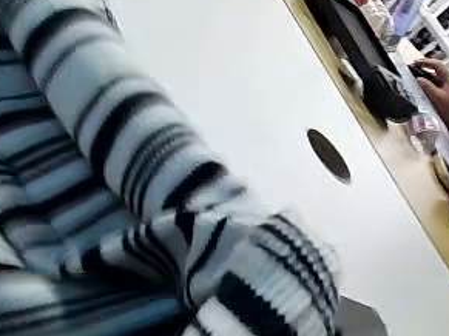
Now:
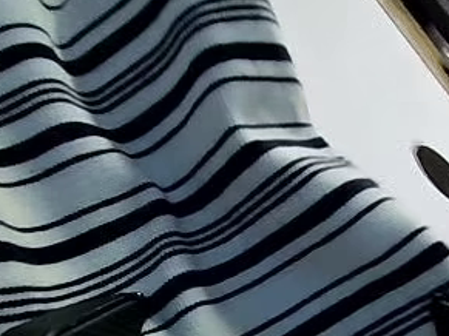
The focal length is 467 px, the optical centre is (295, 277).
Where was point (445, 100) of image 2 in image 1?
[336, 98]
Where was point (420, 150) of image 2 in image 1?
[310, 132]
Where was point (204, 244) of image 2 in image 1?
moved
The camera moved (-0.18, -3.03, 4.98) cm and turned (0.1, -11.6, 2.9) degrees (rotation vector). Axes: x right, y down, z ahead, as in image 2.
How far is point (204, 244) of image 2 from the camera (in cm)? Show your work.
In image 1: it moved, so can't triangulate
Estimated depth: about 12.3 cm
